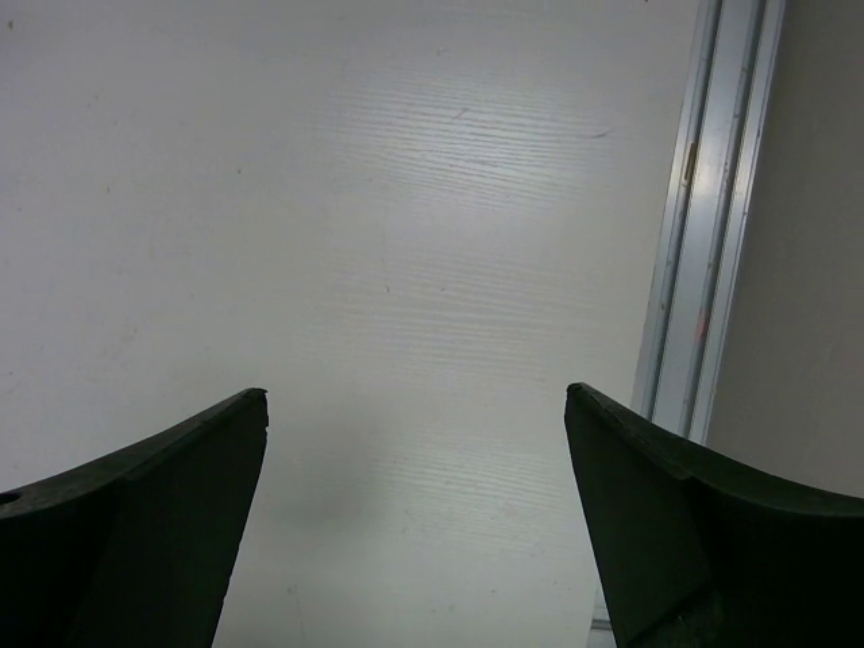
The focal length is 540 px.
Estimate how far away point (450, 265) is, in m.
0.357
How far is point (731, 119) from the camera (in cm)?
35.6
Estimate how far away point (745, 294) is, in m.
0.368
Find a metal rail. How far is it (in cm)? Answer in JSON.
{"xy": [695, 243], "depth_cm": 36.4}
